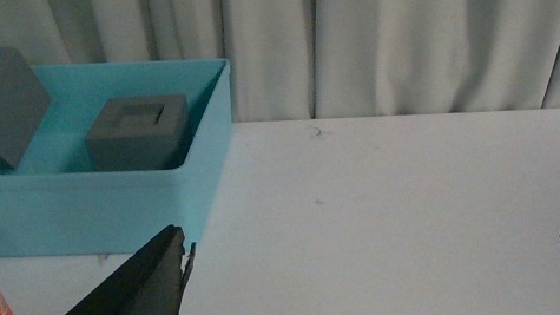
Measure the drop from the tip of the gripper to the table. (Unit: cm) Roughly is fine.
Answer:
27 cm
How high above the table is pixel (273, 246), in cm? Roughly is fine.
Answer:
0 cm
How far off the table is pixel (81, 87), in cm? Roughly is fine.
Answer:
7 cm
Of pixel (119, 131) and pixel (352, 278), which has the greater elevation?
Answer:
pixel (119, 131)
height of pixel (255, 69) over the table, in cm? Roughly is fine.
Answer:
8 cm
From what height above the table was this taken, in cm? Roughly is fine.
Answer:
34 cm
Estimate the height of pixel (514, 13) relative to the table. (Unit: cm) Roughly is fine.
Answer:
15 cm
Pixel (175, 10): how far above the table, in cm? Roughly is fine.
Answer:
17 cm
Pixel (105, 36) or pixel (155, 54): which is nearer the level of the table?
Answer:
pixel (155, 54)
